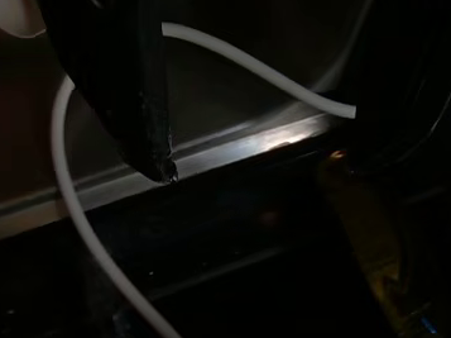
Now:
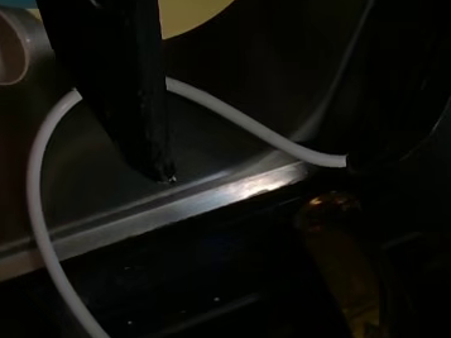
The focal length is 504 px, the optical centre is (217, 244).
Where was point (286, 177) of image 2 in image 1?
[307, 130]
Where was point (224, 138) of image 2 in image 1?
[245, 90]
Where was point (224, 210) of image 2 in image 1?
[245, 163]
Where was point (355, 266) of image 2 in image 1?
[376, 220]
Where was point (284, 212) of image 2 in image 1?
[306, 165]
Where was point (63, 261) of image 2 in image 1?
[89, 211]
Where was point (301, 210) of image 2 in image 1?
[322, 164]
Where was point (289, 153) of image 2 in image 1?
[311, 105]
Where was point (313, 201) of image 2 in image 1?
[335, 155]
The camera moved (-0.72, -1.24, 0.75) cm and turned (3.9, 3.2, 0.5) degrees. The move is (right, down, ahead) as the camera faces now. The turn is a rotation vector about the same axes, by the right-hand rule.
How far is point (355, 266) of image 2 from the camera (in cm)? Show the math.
In image 1: (376, 220)
Lens distortion: small
With the camera's turn undone = (376, 220) rotated by (-3.9, -3.2, -0.5) degrees = (345, 253)
Parallax in y = 253 - 266 = -13 px
Pixels from centre = 253 - 244 = 9 px
Depth = (focal length × move down - pixels from centre × move ahead) / parallax = (504 × (-1.24) - 9 × 0.75) / (-13) = (-624.96 - 6.75) / (-13) = -631.71 / (-13) = 48.6 cm
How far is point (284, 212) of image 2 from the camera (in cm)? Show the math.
In image 1: (306, 165)
Lens distortion: small
With the camera's turn undone = (306, 165) rotated by (-3.9, -3.2, -0.5) degrees = (276, 200)
Parallax in y = 200 - 212 = -12 px
Pixels from centre = 200 - 244 = -44 px
Depth = (focal length × move down - pixels from centre × move ahead) / parallax = (504 × (-1.24) - (-44) × 0.75) / (-12) = (-624.96 - (-33)) / (-12) = -591.96 / (-12) = 49.3 cm
